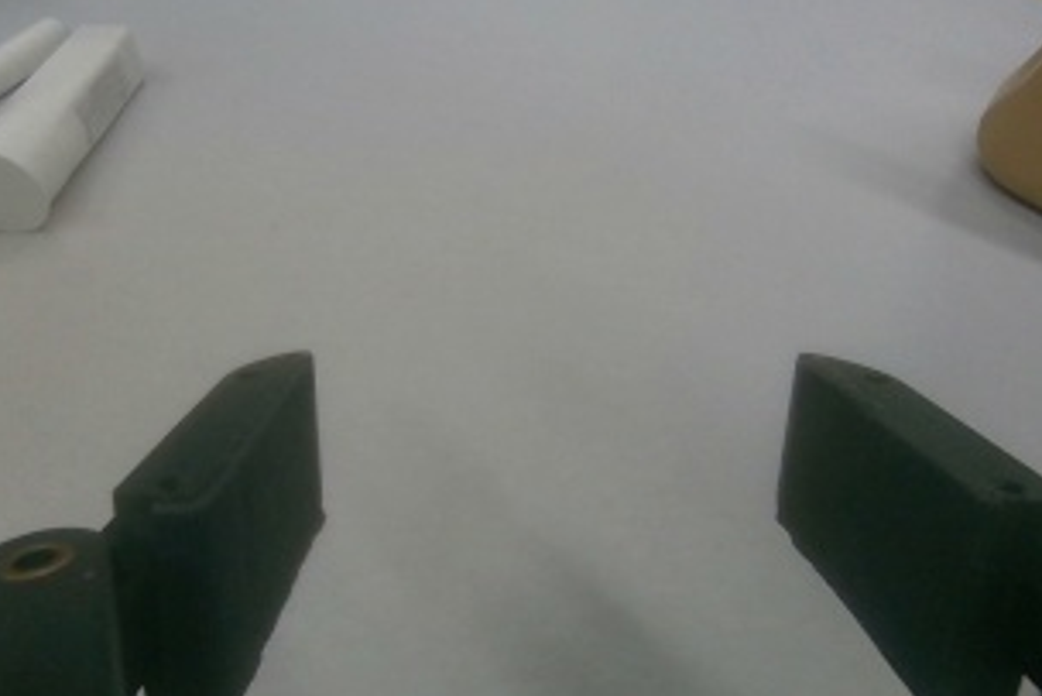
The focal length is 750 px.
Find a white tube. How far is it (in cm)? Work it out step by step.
Pixel: (5, 176)
Edge pixels: (17, 93), (80, 156)
Size in pixels = √((80 - 17)² + (156 - 93)²) = 89 px
Actual size ≈ 2.5 cm
Distance = focal length · actual size / size in pixels = 750 · 2.5 / 89 = 21.1 cm
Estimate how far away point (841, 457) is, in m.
0.086
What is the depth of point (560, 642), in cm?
13.3
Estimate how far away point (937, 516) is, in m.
0.071
